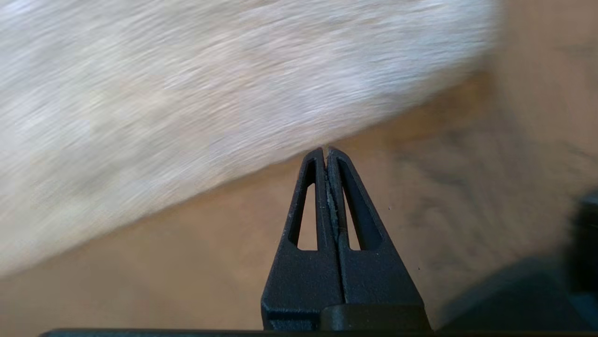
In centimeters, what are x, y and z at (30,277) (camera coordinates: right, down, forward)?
(-39.7, 15.1, 43.4)

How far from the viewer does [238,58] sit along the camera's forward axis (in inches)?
10.70

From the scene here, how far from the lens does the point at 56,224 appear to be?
0.39 metres

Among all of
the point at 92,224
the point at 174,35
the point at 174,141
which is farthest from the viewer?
the point at 92,224

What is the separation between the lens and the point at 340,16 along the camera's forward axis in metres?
0.25

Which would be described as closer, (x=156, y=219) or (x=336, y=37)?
(x=336, y=37)

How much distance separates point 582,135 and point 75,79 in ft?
1.68

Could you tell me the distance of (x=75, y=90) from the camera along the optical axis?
283mm

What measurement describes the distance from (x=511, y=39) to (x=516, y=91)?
0.05 metres

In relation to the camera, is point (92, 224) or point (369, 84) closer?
point (369, 84)

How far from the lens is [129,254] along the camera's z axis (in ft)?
1.36

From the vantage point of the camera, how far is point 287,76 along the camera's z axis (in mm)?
280

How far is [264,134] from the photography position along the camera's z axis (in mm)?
311

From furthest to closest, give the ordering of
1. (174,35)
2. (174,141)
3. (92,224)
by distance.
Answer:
(92,224), (174,141), (174,35)

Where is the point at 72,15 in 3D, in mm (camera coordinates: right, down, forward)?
(-192, -129, 248)

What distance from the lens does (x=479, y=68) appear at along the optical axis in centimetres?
28.3

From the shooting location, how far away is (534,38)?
277 mm

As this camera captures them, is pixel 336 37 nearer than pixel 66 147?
Yes

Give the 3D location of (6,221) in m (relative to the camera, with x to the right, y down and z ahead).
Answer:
(-0.383, 0.062, 0.386)

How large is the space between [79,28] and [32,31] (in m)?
0.04

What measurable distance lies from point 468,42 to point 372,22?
0.09m

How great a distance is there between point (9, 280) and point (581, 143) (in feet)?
2.49

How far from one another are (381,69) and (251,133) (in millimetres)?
139
